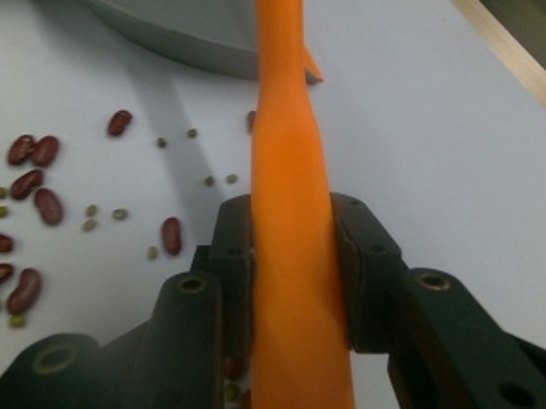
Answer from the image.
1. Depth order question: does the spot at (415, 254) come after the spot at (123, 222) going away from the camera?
yes
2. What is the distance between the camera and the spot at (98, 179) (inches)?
The estimated depth of the spot at (98, 179) from the camera is 6.1 inches.
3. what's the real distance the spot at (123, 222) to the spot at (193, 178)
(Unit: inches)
The distance from the spot at (123, 222) to the spot at (193, 178) is 1.5 inches.
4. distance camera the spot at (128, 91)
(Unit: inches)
The depth of the spot at (128, 91) is 7.2 inches.
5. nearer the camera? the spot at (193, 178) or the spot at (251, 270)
Checking the spot at (193, 178) against the spot at (251, 270), the one with less depth is the spot at (251, 270).
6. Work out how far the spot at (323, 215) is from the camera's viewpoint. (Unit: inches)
The estimated depth of the spot at (323, 215) from the camera is 3.6 inches.
